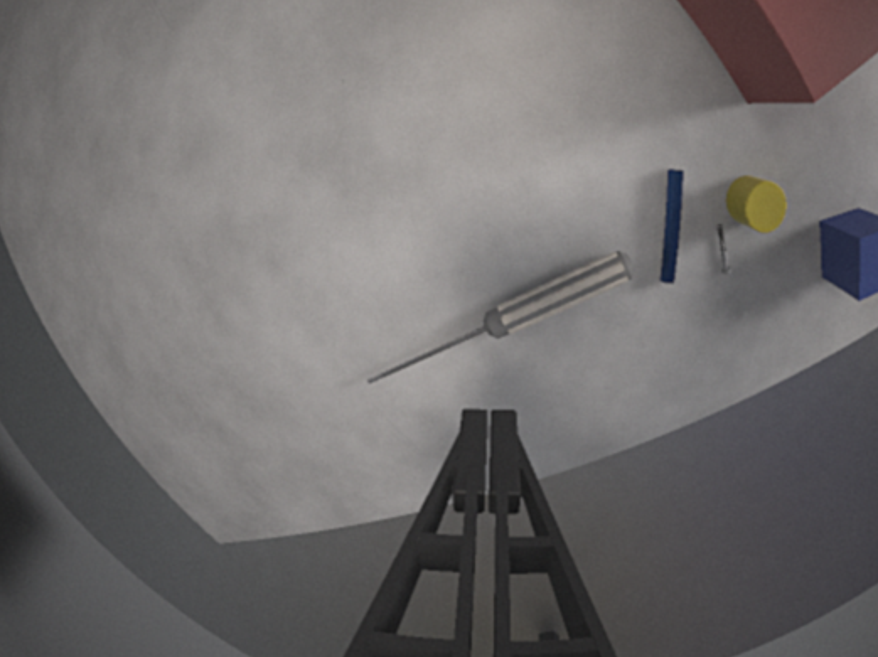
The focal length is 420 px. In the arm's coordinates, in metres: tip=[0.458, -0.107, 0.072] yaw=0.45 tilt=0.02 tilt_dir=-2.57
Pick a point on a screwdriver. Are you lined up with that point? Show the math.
Screwdriver: at (541, 302)
Going straight down, the gripper lands at: (495, 300)
Gap right in the picture ≈ 0.021 m
Gap up in the picture ≈ 0.007 m
Picture right, in the arm's axes = (cos(yaw), sin(yaw)) = (cos(0.45), sin(0.45)) = (0.900, 0.435)
Picture up, in the arm's axes = (-sin(yaw), cos(yaw)) = (-0.435, 0.900)
Move = gap right × picture right + gap up × picture up = 0.021 × (0.900, 0.435) + 0.007 × (-0.435, 0.900) = (0.016, 0.015) m
New position = tip + move = (0.458, -0.107) + (0.016, 0.015) = (0.474, -0.092) m
Distance to move = √(0.016² + 0.015²) = 0.022 m
Lined up (within 0.02 m)? 0.022 ≥ 0.02, so no
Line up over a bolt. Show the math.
Bolt: at (723, 250)
Going straight down, the gripper lands at: (495, 300)
Gap right in the picture ≈ 0.114 m
Gap up in the picture ≈ 0.035 m
Picture right, in the arm's axes = (cos(yaw), sin(yaw)) = (cos(0.45), sin(0.45)) = (0.900, 0.435)
Picture up, in the arm's axes = (-sin(yaw), cos(yaw)) = (-0.435, 0.900)
Move = gap right × picture right + gap up × picture up = 0.114 × (0.900, 0.435) + 0.035 × (-0.435, 0.900) = (0.087, 0.081) m
New position = tip + move = (0.458, -0.107) + (0.087, 0.081) = (0.545, -0.026) m
Distance to move = √(0.087² + 0.081²) = 0.119 m
Lined up before the move (within 0.02 m)? 0.119 ≥ 0.02, so no
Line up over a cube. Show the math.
Cube: at (860, 251)
Going straight down, the gripper lands at: (495, 300)
Gap right in the picture ≈ 0.184 m
Gap up in the picture ≈ 0.051 m
Picture right, in the arm's axes = (cos(yaw), sin(yaw)) = (cos(0.45), sin(0.45)) = (0.900, 0.435)
Picture up, in the arm's axes = (-sin(yaw), cos(yaw)) = (-0.435, 0.900)
Move = gap right × picture right + gap up × picture up = 0.184 × (0.900, 0.435) + 0.051 × (-0.435, 0.900) = (0.143, 0.126) m
New position = tip + move = (0.458, -0.107) + (0.143, 0.126) = (0.601, 0.019) m
Distance to move = √(0.143² + 0.126²) = 0.191 m
Lined up before the move (within 0.02 m)? 0.191 ≥ 0.02, so no
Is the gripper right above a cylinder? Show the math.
Cylinder: at (757, 202)
Going straight down, the gripper lands at: (495, 300)
Gap right in the picture ≈ 0.119 m
Gap up in the picture ≈ 0.062 m
Picture right, in the arm's axes = (cos(yaw), sin(yaw)) = (cos(0.45), sin(0.45)) = (0.900, 0.435)
Picture up, in the arm's axes = (-sin(yaw), cos(yaw)) = (-0.435, 0.900)
Move = gap right × picture right + gap up × picture up = 0.119 × (0.900, 0.435) + 0.062 × (-0.435, 0.900) = (0.080, 0.108) m
New position = tip + move = (0.458, -0.107) + (0.080, 0.108) = (0.538, 0.001) m
Distance to move = √(0.080² + 0.108²) = 0.134 m
Lined up (within 0.02 m)? 0.134 ≥ 0.02, so no
